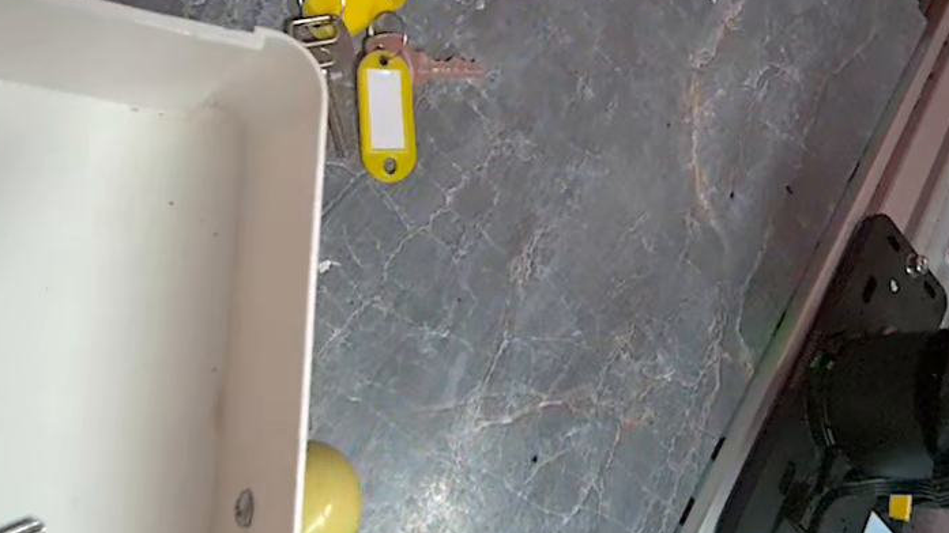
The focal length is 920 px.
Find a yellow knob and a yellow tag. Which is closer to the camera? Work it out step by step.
Yellow knob: at (330, 516), depth ≈ 21.5 cm
Yellow tag: at (384, 84), depth ≈ 36.1 cm
Comparison: 21.5 < 36.1
Closer: yellow knob
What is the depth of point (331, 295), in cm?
33.4
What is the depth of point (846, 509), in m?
0.435
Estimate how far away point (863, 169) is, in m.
0.519
